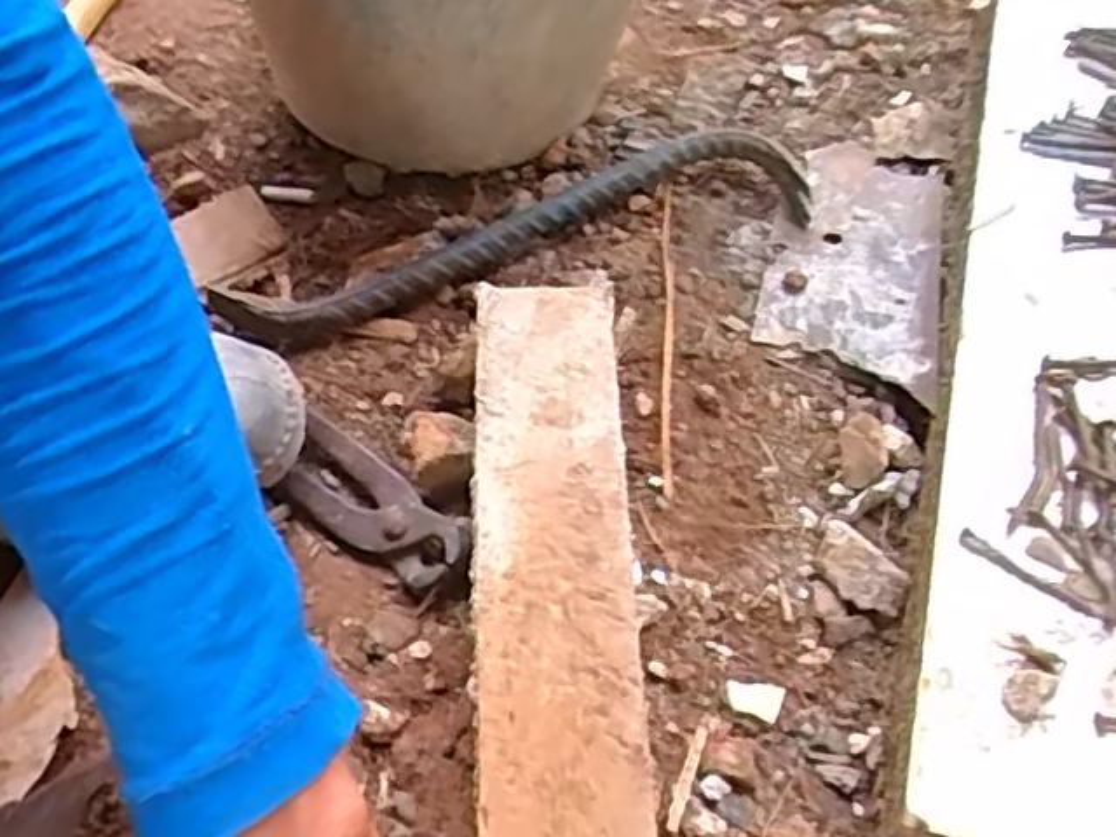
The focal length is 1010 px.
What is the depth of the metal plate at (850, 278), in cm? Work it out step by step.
Edges: (809, 152), (932, 412)
Physical size: about 14.0 cm
Size in the image = sqrt((932 - 809)^2 + (412 - 152)^2) = 288 px
Distance from the camera = focal length * physical size / size in the image = 1010 * 14.0 / 288 = 49.1 cm
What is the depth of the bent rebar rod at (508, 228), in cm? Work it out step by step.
Edges: (210, 304), (802, 167)
Physical size: about 30.4 cm
Size in the image = sqrt((802 - 210)^2 + (304 - 167)^2) = 608 px
Distance from the camera = focal length * physical size / size in the image = 1010 * 30.4 / 608 = 50.5 cm
